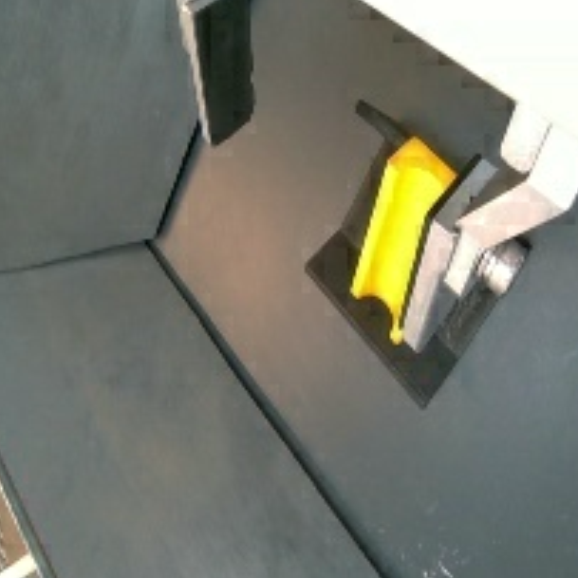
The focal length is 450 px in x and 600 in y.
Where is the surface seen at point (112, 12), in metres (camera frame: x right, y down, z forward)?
(-0.155, -0.182, 0.389)

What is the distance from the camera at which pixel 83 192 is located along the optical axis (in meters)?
0.45

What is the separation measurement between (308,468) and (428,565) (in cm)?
11.6

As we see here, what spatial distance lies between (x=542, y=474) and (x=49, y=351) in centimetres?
43.9

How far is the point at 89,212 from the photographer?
18.13 inches

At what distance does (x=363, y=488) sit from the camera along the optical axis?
37.7cm

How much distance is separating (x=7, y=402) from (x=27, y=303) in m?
0.08

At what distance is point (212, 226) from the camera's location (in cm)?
44.2

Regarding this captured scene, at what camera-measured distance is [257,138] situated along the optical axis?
40.7 centimetres

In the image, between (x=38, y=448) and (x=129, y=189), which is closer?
(x=38, y=448)

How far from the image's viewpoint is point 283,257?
402 mm

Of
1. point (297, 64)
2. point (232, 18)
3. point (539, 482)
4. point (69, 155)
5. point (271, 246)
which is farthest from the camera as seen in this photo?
point (69, 155)

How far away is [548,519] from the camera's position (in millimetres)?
304

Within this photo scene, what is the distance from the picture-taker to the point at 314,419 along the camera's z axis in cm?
39.7

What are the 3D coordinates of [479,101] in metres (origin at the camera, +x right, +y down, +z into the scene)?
(0.134, -0.099, 0.309)

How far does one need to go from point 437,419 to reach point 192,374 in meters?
0.23

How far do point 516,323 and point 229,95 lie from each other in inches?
9.70

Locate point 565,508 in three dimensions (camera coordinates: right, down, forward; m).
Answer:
(0.189, 0.113, 0.298)

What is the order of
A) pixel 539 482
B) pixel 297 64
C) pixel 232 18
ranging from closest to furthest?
1. pixel 232 18
2. pixel 539 482
3. pixel 297 64

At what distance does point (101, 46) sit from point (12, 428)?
27.5cm

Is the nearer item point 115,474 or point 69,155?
point 115,474

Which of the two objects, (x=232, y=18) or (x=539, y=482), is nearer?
(x=232, y=18)

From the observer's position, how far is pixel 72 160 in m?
0.44
